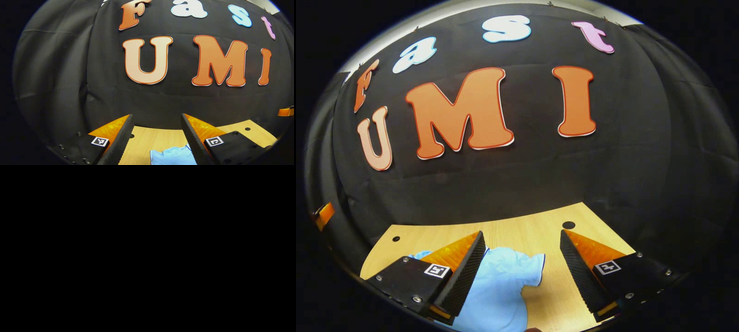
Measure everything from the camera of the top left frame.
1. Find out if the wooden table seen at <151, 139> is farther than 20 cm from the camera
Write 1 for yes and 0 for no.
1
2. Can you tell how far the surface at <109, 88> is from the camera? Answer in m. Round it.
Looks like 0.68 m.
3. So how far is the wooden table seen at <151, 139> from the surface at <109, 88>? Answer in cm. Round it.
Just about 49 cm.
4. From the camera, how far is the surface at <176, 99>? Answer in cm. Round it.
The depth is 55 cm.
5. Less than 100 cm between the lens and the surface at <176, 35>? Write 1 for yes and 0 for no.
1
